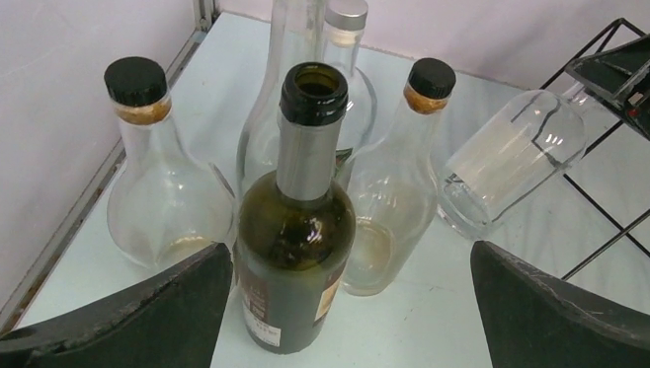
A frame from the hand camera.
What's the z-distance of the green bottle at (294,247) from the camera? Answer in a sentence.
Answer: From the viewpoint of this photo, the green bottle at (294,247) is 0.241 m away.
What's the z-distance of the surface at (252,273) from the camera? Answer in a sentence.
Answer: From the viewpoint of this photo, the surface at (252,273) is 0.267 m away.
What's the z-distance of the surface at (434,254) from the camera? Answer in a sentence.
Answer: From the viewpoint of this photo, the surface at (434,254) is 0.475 m away.
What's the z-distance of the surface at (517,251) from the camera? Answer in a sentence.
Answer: From the viewpoint of this photo, the surface at (517,251) is 0.491 m away.
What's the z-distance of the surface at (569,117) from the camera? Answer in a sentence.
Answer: From the viewpoint of this photo, the surface at (569,117) is 0.410 m away.
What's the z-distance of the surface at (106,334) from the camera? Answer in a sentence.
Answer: From the viewpoint of this photo, the surface at (106,334) is 0.077 m away.
